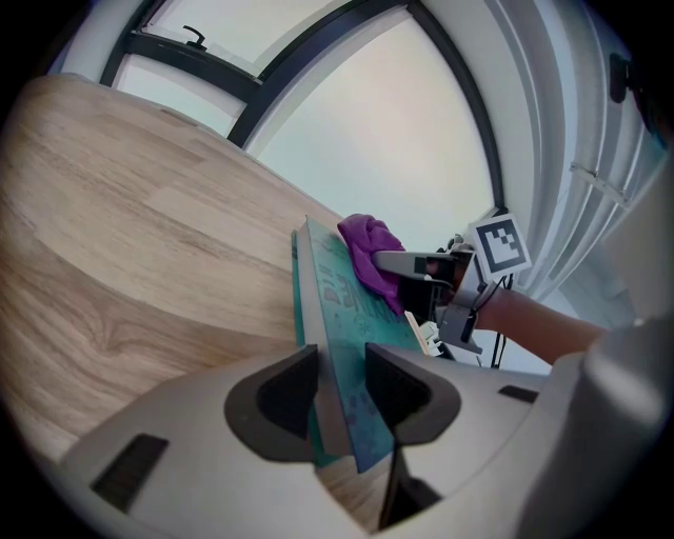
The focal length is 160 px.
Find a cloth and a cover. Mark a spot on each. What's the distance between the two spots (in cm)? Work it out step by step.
Cloth: pixel (364, 248), depth ≈ 20.7 cm
Cover: pixel (335, 305), depth ≈ 13.6 cm
Offset in the image plane ≈ 7.0 cm
Depth offset = 20.7 - 13.6 = 7.1 cm
Total distance = √(offset in the image plane² + depth offset²) = √(7.0² + 7.1²) = 10.0 cm
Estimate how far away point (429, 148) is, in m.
0.676
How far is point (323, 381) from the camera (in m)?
0.102
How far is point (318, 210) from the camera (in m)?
0.397
